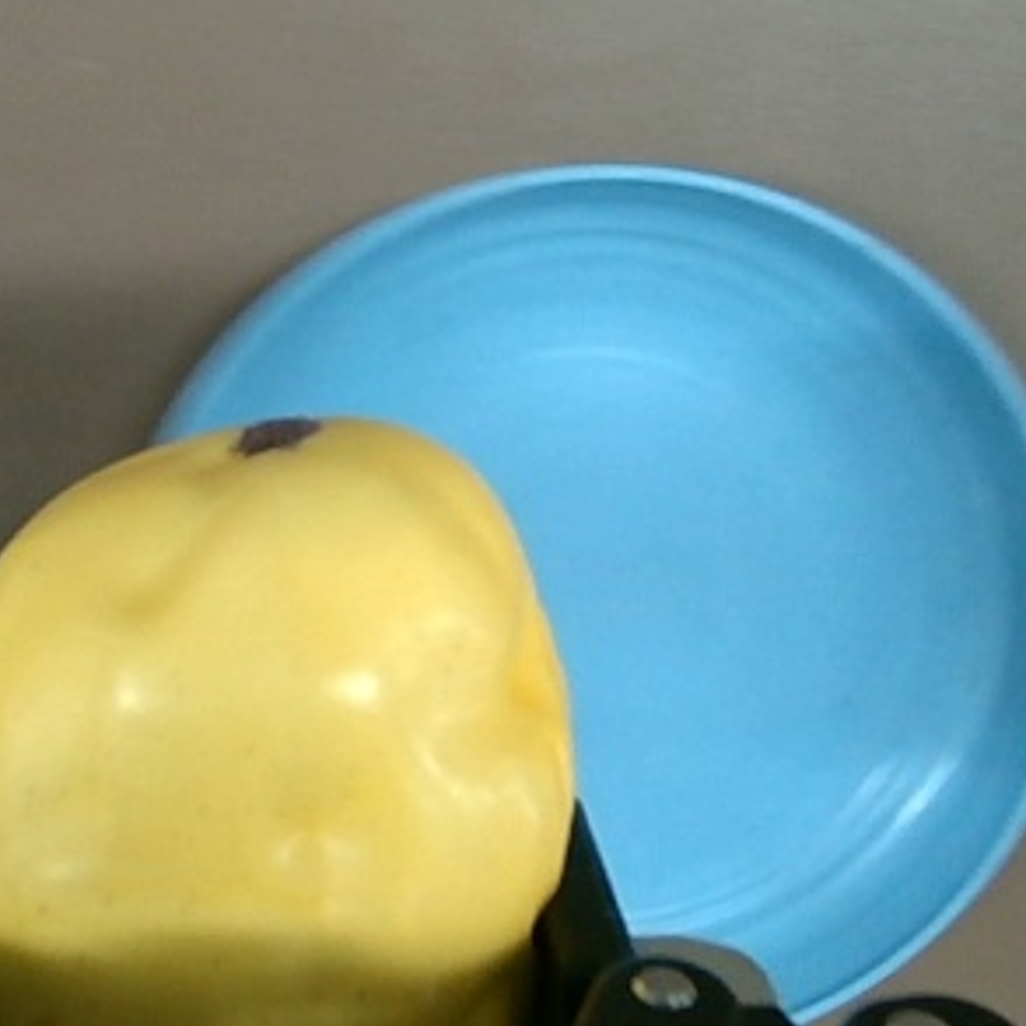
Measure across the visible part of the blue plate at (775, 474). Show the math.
Real span: about 18.0 cm
Opposite edges: (405, 208), (1013, 843)
Span in the image = sqrt((1013 - 405)^2 + (843 - 208)^2) = 879 px
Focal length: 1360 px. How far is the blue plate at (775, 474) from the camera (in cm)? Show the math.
Depth = focal length * real span / span in the image = 1360 * 18.0 / 879 = 27.8 cm
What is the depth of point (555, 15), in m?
0.280
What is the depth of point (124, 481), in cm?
13.5
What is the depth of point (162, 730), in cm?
11.7
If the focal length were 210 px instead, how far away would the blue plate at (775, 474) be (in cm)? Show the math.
Depth = focal length * real span / span in the image = 210 * 18.0 / 879 = 4.3 cm
